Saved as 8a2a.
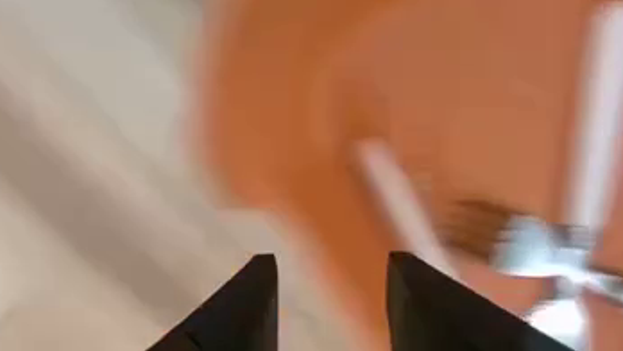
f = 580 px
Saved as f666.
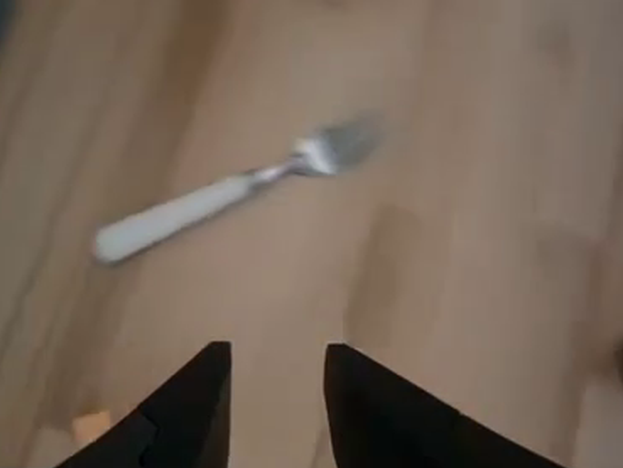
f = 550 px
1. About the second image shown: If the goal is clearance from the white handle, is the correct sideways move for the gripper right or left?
Right.
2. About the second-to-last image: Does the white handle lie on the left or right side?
Right.
